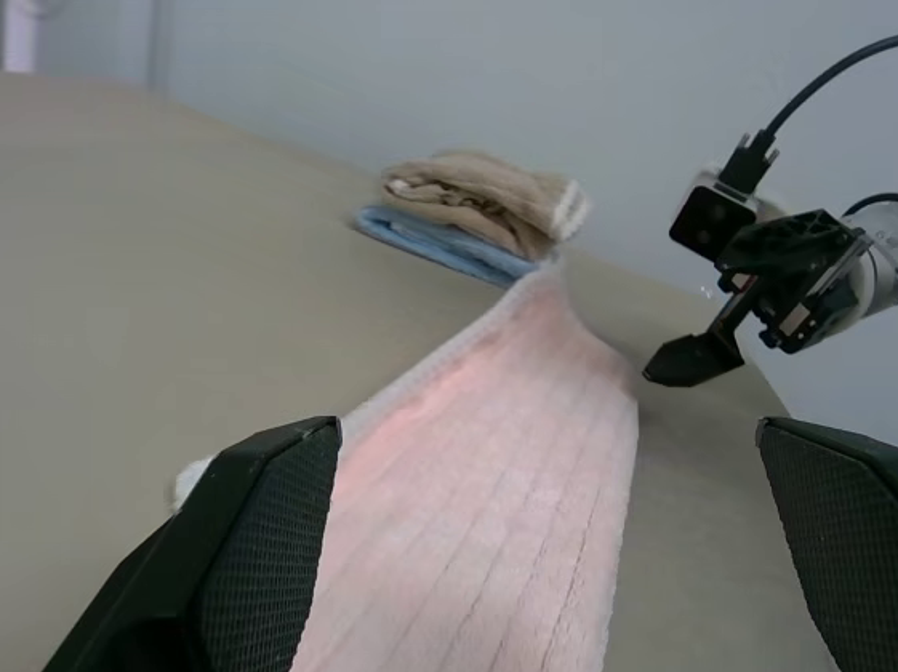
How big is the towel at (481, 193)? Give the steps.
Physical span ~ 14.1 cm
Edges: (401, 164), (576, 229)
Span in the image = sqrt((576 - 401)**2 + (229 - 164)**2) = 187 px
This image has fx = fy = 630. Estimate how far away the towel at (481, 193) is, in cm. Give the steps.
Depth = focal length * physical span / span in the image = 630 * 14.1 / 187 = 47.5 cm
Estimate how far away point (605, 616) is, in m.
0.197
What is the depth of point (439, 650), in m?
0.163
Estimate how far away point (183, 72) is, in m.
0.831
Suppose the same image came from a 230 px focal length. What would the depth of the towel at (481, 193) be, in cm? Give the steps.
Depth = focal length * physical span / span in the image = 230 * 14.1 / 187 = 17.3 cm
